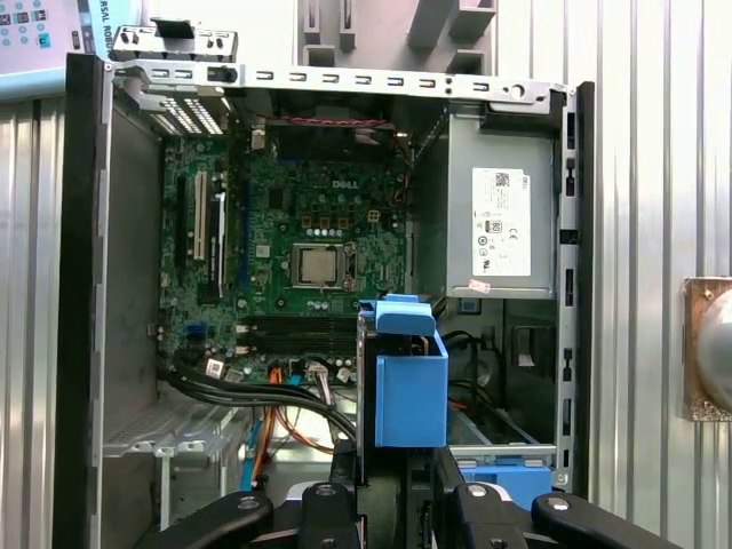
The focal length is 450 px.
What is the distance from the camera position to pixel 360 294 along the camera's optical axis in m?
0.458

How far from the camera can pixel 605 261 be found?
1.629ft

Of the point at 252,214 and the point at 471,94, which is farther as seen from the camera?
the point at 252,214

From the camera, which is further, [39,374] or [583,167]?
[39,374]

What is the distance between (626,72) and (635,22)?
0.059 metres

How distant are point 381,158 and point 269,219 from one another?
5.20 inches

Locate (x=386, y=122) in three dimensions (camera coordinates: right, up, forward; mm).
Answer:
(14, 112, 323)

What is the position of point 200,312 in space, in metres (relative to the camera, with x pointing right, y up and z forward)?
(-0.164, -0.033, 0.447)

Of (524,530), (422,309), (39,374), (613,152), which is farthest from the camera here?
(613,152)

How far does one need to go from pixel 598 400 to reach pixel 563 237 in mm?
268

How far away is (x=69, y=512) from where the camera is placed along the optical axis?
288 mm

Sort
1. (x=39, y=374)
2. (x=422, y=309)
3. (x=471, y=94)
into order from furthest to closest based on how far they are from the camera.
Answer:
(x=39, y=374)
(x=471, y=94)
(x=422, y=309)

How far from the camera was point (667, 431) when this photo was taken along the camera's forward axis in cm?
50.0

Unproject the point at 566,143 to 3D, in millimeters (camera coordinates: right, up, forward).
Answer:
(143, 97, 321)

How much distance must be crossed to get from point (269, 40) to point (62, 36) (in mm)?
197

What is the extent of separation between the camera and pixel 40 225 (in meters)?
0.455

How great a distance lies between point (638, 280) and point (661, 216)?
7.7 centimetres

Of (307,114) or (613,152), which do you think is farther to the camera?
(613,152)

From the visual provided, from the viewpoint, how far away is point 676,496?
501 millimetres

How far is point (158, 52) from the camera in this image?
13.24 inches

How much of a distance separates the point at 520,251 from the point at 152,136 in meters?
0.349

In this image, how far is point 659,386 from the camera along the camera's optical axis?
19.66 inches

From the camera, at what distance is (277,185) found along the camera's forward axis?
1.495 feet
